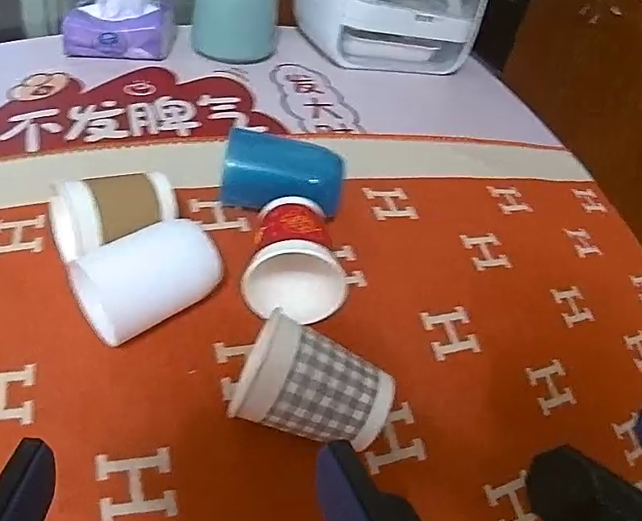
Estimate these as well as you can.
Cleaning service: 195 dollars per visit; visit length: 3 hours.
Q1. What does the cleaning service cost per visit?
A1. 195 dollars

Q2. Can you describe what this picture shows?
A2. A gripper's dark fingertips reach in over a table with an orange patterned cloth, where several cups lie on their sides, with a tissue box and a white appliance at the back.

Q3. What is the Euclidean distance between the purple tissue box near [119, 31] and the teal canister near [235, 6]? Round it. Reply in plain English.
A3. I'd say 15 cm.

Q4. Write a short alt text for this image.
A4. Assorted cups lie tipped over on an orange tablecloth patterned with pale H shapes.

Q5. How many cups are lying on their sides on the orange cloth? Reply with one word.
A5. Five

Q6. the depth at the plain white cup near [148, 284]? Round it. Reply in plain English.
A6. Maybe 31 cm.

